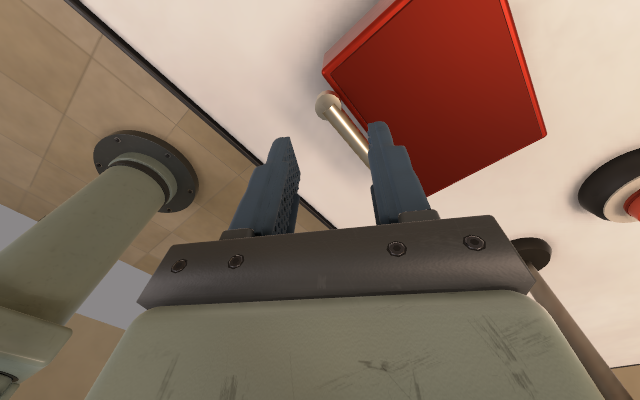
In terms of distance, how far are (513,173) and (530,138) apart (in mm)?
138

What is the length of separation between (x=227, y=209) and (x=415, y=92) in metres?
1.37

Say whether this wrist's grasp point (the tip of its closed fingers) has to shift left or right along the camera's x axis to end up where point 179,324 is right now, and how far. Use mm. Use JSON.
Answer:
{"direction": "left", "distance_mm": 39}

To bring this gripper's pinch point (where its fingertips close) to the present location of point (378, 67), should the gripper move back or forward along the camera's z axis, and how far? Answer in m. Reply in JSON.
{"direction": "forward", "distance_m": 0.044}

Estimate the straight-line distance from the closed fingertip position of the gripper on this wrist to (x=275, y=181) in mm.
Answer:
52

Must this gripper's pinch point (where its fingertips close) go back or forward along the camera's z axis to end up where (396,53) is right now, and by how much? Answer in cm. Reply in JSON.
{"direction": "forward", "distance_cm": 3.8}

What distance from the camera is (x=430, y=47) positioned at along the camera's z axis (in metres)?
0.18

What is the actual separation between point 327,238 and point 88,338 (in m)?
3.49

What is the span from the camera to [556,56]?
0.25 meters

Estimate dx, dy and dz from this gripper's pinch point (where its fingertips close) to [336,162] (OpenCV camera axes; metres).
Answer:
(0.016, -0.022, 0.191)

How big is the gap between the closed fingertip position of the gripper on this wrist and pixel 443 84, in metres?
0.12

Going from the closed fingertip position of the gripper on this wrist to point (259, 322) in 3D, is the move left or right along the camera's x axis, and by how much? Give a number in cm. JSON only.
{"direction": "left", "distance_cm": 2.0}

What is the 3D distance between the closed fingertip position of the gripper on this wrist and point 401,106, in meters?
0.10

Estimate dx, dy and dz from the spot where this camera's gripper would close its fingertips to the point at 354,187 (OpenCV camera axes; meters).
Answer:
(0.045, 0.012, 0.217)

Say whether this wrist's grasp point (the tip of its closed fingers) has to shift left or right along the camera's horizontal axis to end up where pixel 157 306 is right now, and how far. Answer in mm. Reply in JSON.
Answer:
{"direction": "left", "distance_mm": 50}

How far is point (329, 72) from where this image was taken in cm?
20.1

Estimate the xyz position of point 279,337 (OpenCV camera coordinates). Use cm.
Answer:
(-0.8, 2.8, 5.0)

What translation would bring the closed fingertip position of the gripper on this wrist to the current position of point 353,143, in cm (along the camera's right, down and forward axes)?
(2.3, -1.9, 6.6)

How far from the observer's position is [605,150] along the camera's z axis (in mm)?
314

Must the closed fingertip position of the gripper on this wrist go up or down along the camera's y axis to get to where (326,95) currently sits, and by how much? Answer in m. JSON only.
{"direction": "up", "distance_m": 0.053}
